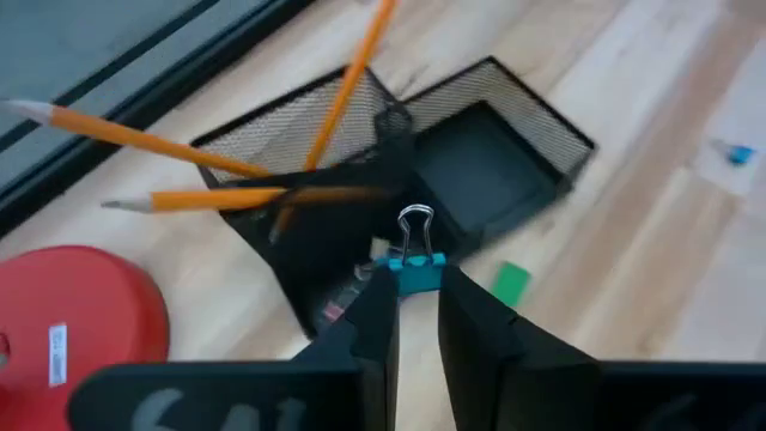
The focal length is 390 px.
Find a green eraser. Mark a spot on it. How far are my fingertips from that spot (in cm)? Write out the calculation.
Where the fingertips would meet: pixel (421, 287), depth ≈ 11.0 cm
Green eraser: pixel (511, 281), depth ≈ 24.8 cm
Ahead = object depth - fingertip depth = 24.8 - 11.0 = 13.8 cm
Right of the fingertips ≈ 7.1 cm
Down from the fingertips ≈ 2.1 cm
Distance = √(ahead² + right² + down²) = √(13.8² + 7.1² + 2.1²) = 15.7 cm
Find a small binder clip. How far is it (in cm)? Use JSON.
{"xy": [415, 269], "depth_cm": 10.2}
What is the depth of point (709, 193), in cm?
27.3
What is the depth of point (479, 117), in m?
0.311
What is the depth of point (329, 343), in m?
0.065
